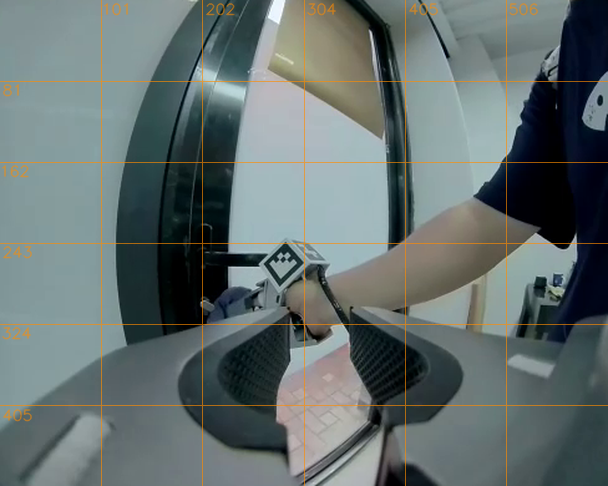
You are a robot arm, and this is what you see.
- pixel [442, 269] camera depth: 209 millimeters
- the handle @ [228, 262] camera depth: 335 millimeters
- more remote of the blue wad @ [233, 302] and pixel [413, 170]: pixel [413, 170]
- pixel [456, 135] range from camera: 596 millimeters
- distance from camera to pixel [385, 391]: 81 millimeters
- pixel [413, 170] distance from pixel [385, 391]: 928 millimeters
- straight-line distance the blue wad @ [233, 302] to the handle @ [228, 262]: 78 millimeters
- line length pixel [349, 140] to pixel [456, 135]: 527 millimeters
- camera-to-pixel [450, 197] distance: 663 millimeters
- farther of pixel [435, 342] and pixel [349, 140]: pixel [349, 140]
